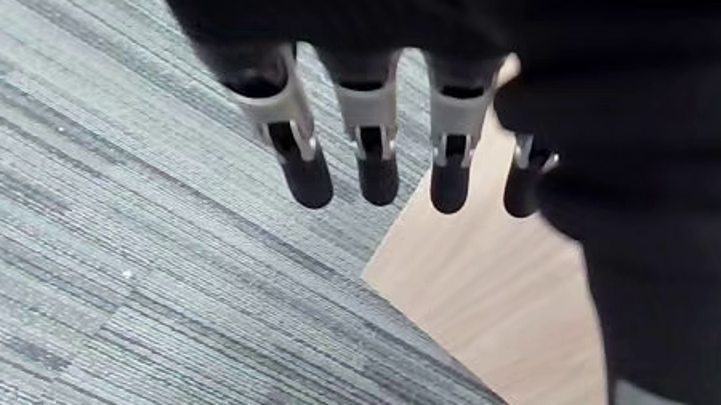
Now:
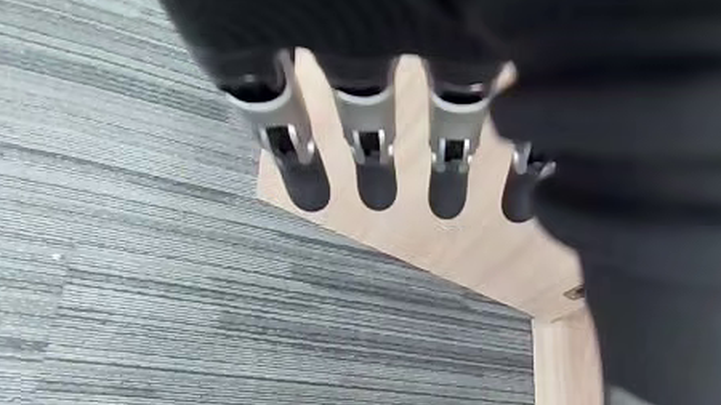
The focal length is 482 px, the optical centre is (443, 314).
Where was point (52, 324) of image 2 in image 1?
[85, 343]
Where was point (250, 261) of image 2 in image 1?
[325, 342]
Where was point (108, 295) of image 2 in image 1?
[161, 331]
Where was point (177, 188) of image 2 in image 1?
[280, 247]
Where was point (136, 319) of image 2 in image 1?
[179, 367]
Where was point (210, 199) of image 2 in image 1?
[309, 268]
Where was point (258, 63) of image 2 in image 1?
on the gripper
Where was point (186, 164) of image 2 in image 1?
[299, 228]
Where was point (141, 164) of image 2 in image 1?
[255, 215]
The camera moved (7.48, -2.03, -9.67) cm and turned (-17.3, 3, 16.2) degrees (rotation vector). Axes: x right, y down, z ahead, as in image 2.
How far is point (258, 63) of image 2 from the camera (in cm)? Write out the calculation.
Match in image 1: it moves with the camera, so can't triangulate
Depth ≈ 9.1 cm
